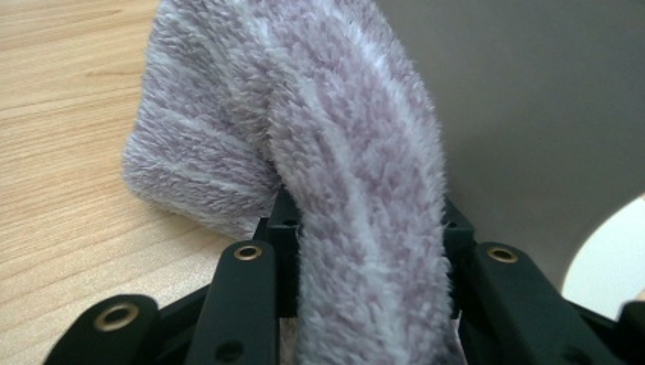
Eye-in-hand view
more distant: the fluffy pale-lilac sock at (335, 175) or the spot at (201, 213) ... spot at (201, 213)
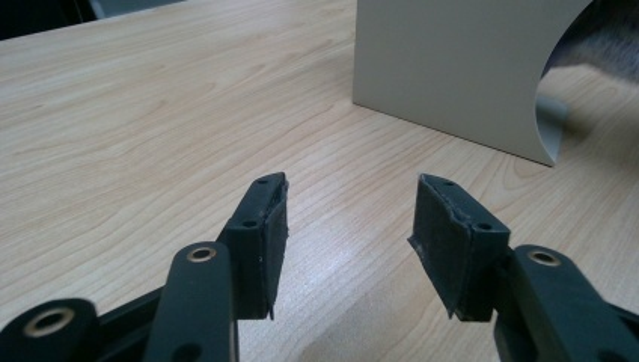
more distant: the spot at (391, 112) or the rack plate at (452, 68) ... spot at (391, 112)
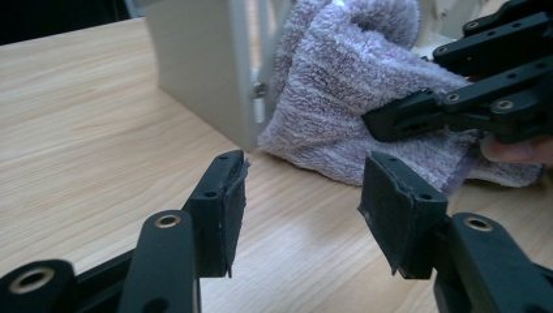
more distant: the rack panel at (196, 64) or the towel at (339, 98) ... rack panel
